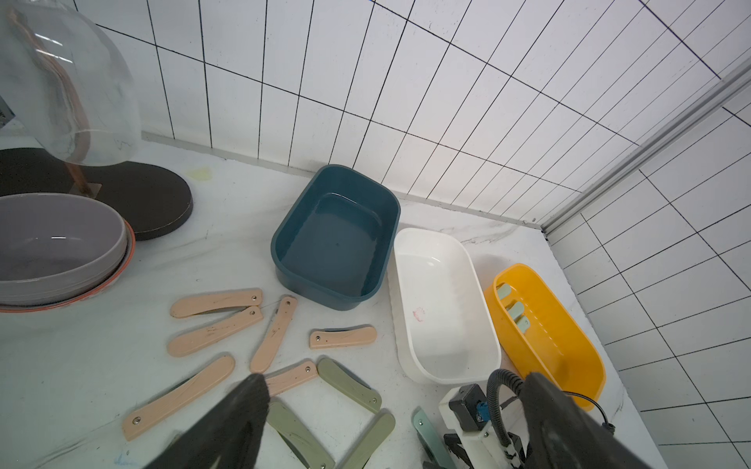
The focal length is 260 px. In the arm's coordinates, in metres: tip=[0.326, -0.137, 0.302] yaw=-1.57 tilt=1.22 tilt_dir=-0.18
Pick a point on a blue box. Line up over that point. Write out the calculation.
Blue box: pixel (337, 240)
Spot straight below the gripper: (278, 447)
Error right in the image ≈ 0.028 m
Error up in the image ≈ 0.279 m
Image right, in the arm's axes = (cos(yaw), sin(yaw)) = (cos(-1.57), sin(-1.57)) = (0.001, -1.000)
Image up, in the arm's axes = (-sin(yaw), cos(yaw)) = (1.000, 0.001)
Move = error right * image right + error up * image up = 0.028 * (0.001, -1.000) + 0.279 * (1.000, 0.001) = (0.279, -0.028) m
Target = tip + move = (0.326, -0.137) + (0.279, -0.028) = (0.605, -0.165) m
Distance to move = sqrt(0.279^2 + (-0.028)^2) = 0.280 m
Lined up already (within 0.02 m)? 0.280 >= 0.02, so no
